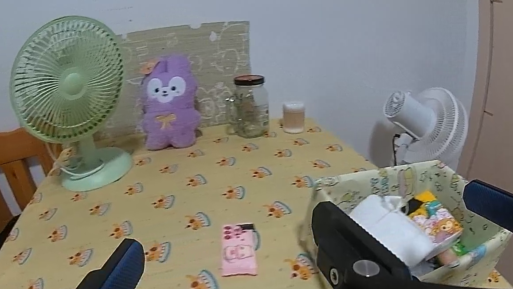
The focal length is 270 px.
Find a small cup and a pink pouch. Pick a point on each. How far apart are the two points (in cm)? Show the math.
Small cup: pixel (293, 117), depth ≈ 65.8 cm
Pink pouch: pixel (238, 250), depth ≈ 31.9 cm
Difference across the image ≈ 24.8 cm
Depth difference = 65.8 - 31.9 = 33.9 cm
Total distance = √(difference across the image² + depth difference²) = √(24.8² + 33.9²) = 42.0 cm
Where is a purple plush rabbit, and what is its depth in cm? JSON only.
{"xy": [170, 103], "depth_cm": 58.5}
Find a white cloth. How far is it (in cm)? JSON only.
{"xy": [390, 227], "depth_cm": 22.3}
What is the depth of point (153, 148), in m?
0.616
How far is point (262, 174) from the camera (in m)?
0.499
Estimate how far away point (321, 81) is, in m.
0.768
